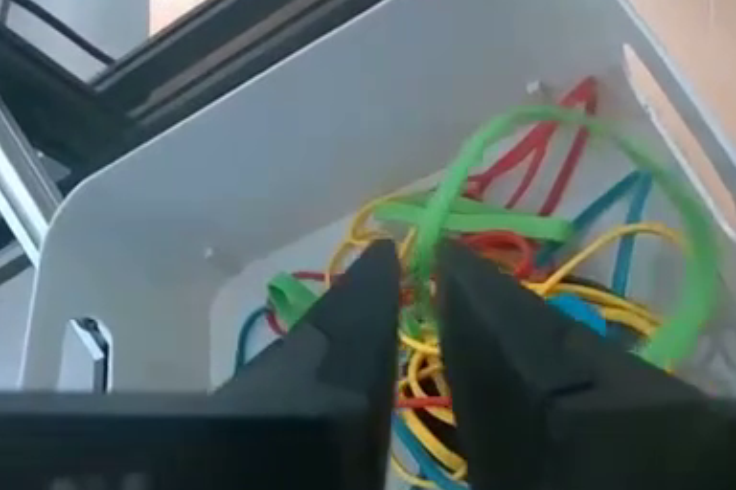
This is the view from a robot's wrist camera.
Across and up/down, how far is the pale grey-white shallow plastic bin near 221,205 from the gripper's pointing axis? Left by 62 millimetres, then down by 38 millimetres
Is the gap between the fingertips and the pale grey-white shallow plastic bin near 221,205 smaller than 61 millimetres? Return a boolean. False
